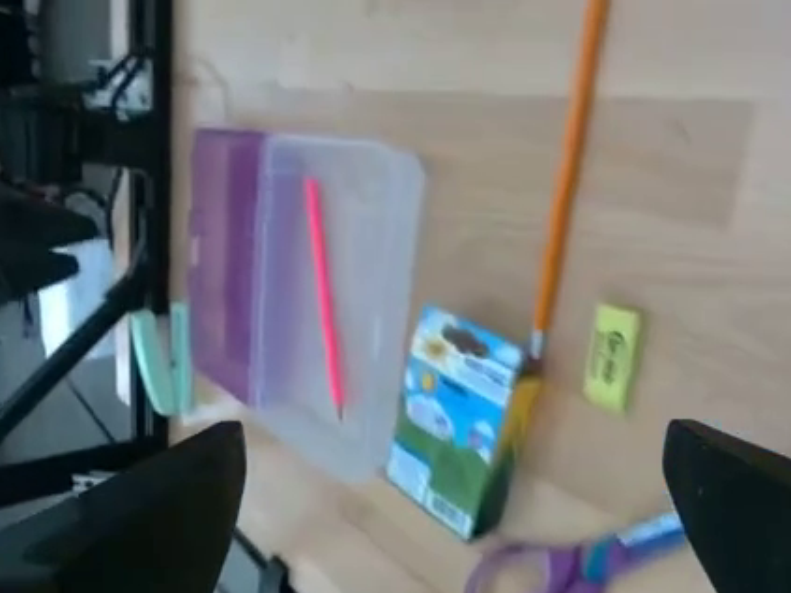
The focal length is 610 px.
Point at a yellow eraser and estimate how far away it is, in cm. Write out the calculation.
Position in the image: (619, 320)
Endpoints: (604, 406), (621, 306)
Size in pixels = sqrt((621 - 604)**2 + (406 - 306)**2) = 101 px
Actual size ~ 4.7 cm
Distance = focal length * actual size / size in pixels = 610 * 4.7 / 101 = 28.4 cm
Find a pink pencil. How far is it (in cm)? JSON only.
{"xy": [311, 184], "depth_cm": 43.6}
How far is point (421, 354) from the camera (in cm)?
34.0
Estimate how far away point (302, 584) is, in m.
0.529
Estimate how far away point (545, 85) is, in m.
0.292
